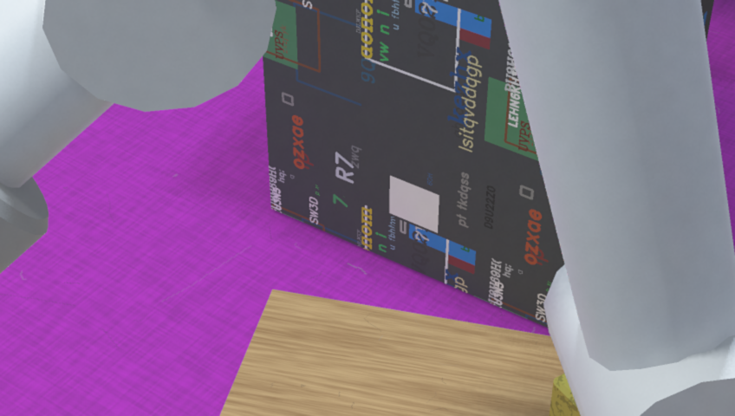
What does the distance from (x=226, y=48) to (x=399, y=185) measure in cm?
29.7

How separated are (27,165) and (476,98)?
26.5 centimetres

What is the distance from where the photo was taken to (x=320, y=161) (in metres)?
0.683

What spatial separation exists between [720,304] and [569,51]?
0.101 meters

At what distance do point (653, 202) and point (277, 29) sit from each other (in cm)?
33.3

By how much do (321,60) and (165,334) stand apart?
0.145 metres

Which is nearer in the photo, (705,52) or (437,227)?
(705,52)

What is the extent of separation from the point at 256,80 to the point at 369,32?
0.675ft

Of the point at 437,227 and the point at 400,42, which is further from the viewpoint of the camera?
the point at 437,227

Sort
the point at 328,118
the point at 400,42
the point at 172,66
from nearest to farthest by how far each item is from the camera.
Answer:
the point at 172,66
the point at 400,42
the point at 328,118

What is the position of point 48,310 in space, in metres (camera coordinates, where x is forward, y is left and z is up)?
(0.671, 0.150, -0.048)

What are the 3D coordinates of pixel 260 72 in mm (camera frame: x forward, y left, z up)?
(818, 61, 78)

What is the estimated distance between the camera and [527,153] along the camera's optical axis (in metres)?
0.606

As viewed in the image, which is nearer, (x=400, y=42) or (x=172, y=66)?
(x=172, y=66)

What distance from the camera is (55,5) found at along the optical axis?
1.159ft

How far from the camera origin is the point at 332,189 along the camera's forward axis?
2.262 feet

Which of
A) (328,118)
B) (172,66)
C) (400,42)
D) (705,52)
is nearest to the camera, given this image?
(705,52)

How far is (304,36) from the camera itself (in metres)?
0.641

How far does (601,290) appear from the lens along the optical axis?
0.371m

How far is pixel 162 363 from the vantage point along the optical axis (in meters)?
0.646

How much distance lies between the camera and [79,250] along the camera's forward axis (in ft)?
2.308

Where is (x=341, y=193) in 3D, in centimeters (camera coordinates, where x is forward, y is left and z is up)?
(68.7, 1.2, 0.7)

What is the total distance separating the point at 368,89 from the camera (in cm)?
63.7
